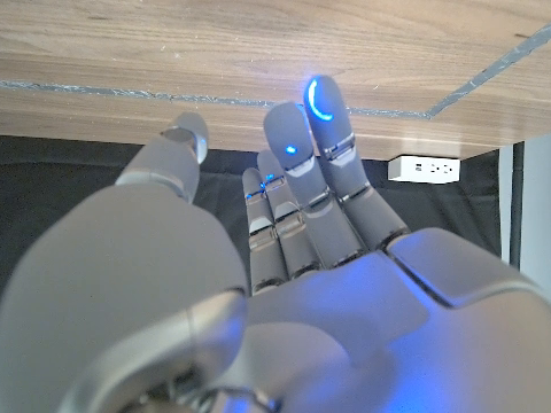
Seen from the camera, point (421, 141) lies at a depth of 45.0 centimeters.
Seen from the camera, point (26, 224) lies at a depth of 61.7 centimeters.
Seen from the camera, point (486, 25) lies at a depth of 18.4 centimeters.
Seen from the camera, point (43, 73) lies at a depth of 33.0 centimeters.
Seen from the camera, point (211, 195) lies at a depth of 61.2 centimeters.
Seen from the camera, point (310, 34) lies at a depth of 21.6 centimeters.
